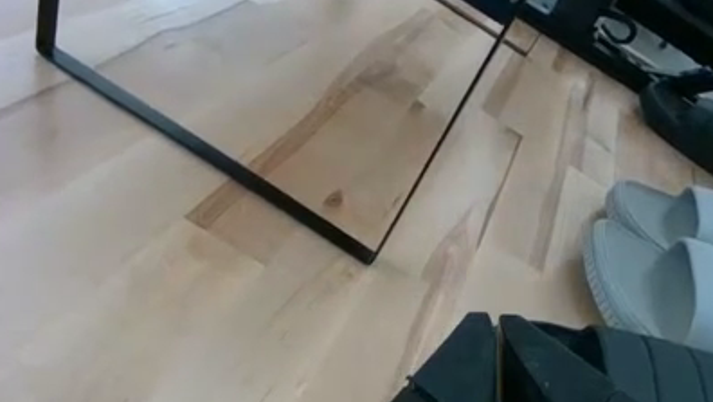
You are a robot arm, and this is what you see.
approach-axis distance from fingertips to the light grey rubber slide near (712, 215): 30.2 centimetres
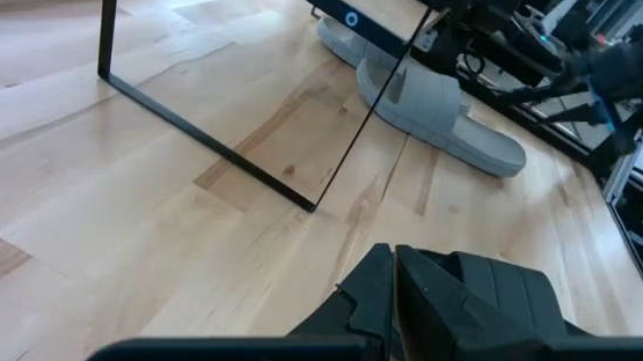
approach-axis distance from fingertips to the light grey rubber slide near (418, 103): 40.6 centimetres
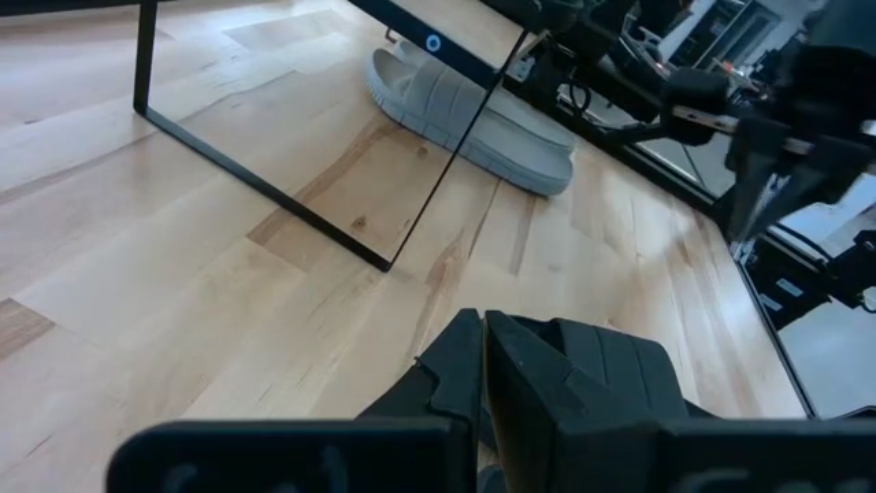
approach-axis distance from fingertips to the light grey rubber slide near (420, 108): 41.7 centimetres
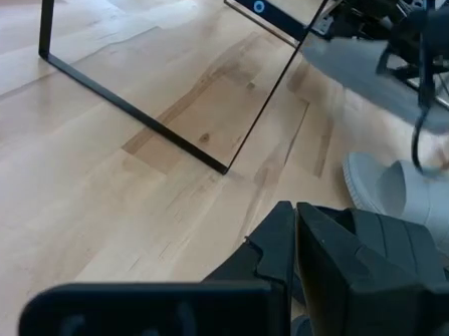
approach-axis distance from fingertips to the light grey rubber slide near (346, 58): 39.1 centimetres
